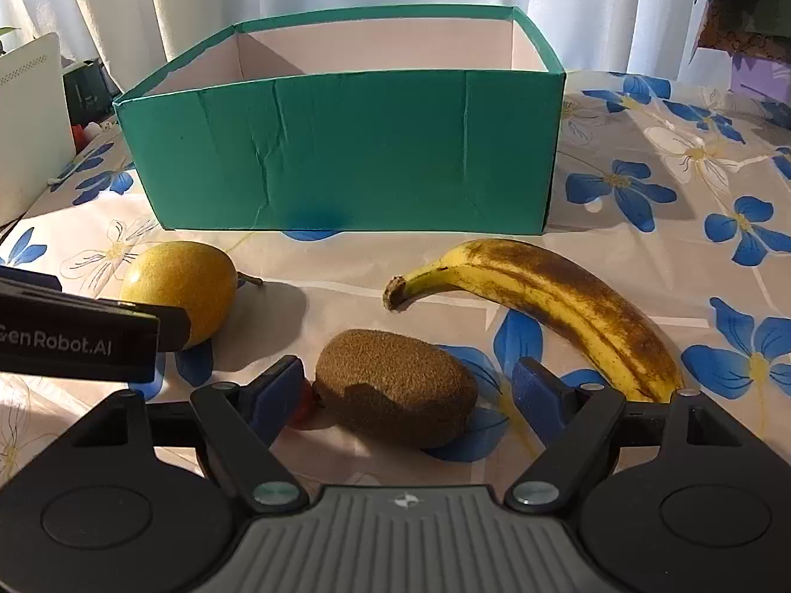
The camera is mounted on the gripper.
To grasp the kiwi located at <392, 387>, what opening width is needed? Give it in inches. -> 2 inches
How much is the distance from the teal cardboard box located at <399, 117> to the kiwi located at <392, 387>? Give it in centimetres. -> 14 centimetres
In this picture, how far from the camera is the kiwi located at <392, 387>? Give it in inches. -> 7 inches
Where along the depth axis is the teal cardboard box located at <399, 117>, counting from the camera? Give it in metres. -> 0.23 metres
